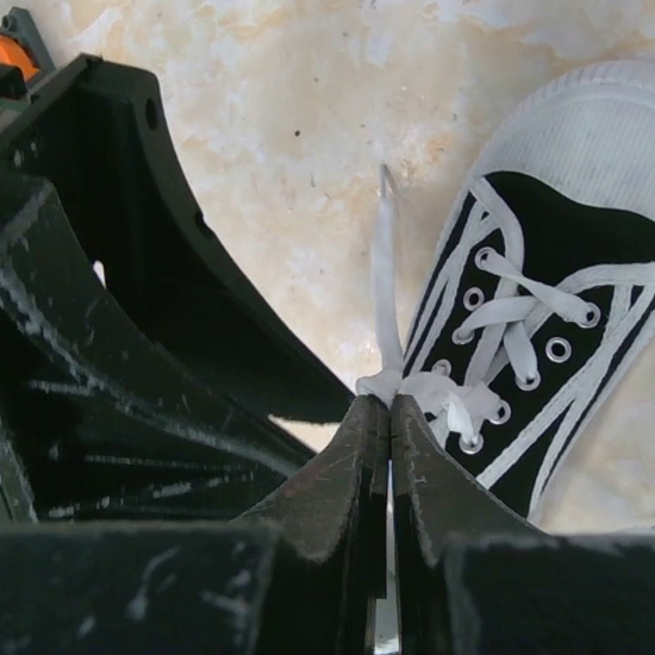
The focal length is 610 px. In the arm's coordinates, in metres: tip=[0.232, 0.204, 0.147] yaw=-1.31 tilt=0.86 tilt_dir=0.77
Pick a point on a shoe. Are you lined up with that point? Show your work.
Shoe: at (580, 227)
Going straight down, the gripper lands at: (493, 356)
Error right in the image ≈ 0.024 m
Error up in the image ≈ 0.045 m
Image right, in the arm's axes = (cos(yaw), sin(yaw)) = (cos(-1.31), sin(-1.31)) = (0.258, -0.966)
Image up, in the arm's axes = (-sin(yaw), cos(yaw)) = (0.966, 0.258)
Move = error right * image right + error up * image up = 0.024 * (0.258, -0.966) + 0.045 * (0.966, 0.258) = (0.050, -0.012) m
Target = tip + move = (0.232, 0.204) + (0.050, -0.012) = (0.282, 0.192) m
Distance to move = sqrt(0.050^2 + (-0.012)^2) = 0.051 m
Lined up (within 0.02 m)? 0.051 >= 0.02, so no
